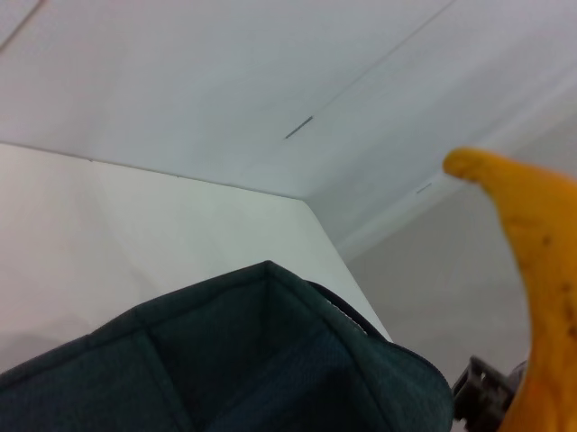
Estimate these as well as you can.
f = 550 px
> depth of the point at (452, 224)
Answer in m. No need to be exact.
1.4
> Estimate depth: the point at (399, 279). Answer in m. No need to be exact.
1.5
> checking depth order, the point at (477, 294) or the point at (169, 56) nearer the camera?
point at (169, 56)
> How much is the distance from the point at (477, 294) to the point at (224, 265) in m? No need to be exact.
1.0
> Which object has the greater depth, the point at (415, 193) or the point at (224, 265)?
point at (415, 193)
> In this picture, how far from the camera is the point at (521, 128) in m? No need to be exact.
1.2
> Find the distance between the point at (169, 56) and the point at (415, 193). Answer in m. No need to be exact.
0.9
